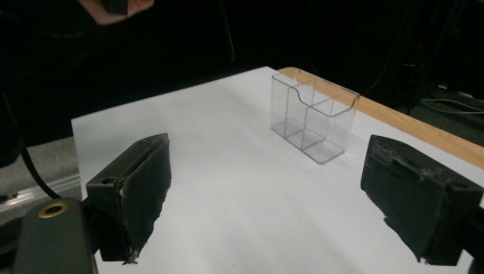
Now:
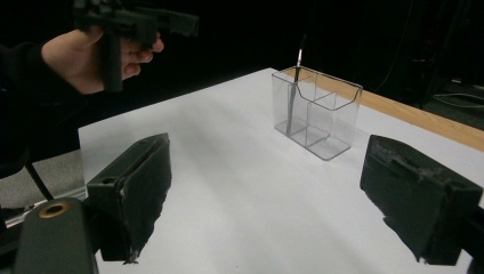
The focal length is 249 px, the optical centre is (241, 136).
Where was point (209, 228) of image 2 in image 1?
[206, 227]
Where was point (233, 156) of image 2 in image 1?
[230, 156]
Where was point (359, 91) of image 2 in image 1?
[356, 99]
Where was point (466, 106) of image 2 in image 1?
[450, 112]
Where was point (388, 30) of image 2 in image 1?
[382, 33]
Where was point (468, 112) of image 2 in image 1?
[452, 117]
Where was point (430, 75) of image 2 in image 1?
[419, 81]
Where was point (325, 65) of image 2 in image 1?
[319, 64]
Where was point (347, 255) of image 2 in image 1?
[339, 257]
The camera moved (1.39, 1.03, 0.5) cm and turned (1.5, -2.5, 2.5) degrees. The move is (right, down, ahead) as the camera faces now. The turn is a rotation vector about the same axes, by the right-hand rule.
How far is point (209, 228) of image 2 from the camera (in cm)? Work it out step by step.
Same point in image 1: (206, 227)
Lens distortion: small
With the camera's turn undone = (206, 227) rotated by (-1.5, 2.5, -2.5) degrees = (221, 235)
Shift in x = 221 − 209 = 12 px
Pixels from centre = 221 − 241 = -20 px
Depth = (focal length × move right − pixels from centre × move ahead) / shift = (249 × 1.39 − (-20) × 0.5) / 12 = (346.11 − (-10)) / 12 = 356.11 / 12 = 29.7 cm
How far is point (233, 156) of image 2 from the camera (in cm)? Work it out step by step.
Same point in image 1: (230, 156)
Lens distortion: small
With the camera's turn undone = (230, 156) rotated by (-1.5, 2.5, -2.5) degrees = (242, 163)
Shift in x = 242 − 233 = 9 px, too small to triangulate
Depth by eye ≈ 39.4 cm
